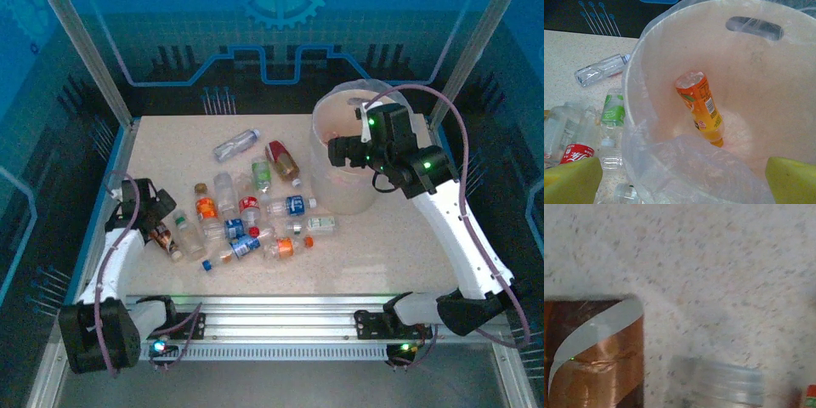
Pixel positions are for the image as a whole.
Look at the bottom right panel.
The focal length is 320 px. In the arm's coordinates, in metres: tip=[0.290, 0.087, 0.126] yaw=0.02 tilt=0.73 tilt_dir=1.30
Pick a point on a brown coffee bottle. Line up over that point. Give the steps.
Brown coffee bottle: at (587, 382)
Going straight down, the gripper lands at: (629, 374)
Error right in the picture ≈ -0.019 m
Error up in the picture ≈ -0.003 m
Picture right, in the arm's axes = (cos(yaw), sin(yaw)) = (cos(0.02), sin(0.02)) = (1.000, 0.020)
Picture up, in the arm's axes = (-sin(yaw), cos(yaw)) = (-0.020, 1.000)
Move = error right · picture right + error up · picture up = -0.019 · (1.000, 0.020) + (-0.003) · (-0.020, 1.000) = (-0.019, -0.003) m
New position = tip + move = (0.290, 0.087) + (-0.019, -0.003) = (0.271, 0.084) m
Length of the move = √((-0.019)² + (-0.003)²) = 0.019 m
Lined up before moving (within 0.02 m)? 0.019 < 0.02, so yes
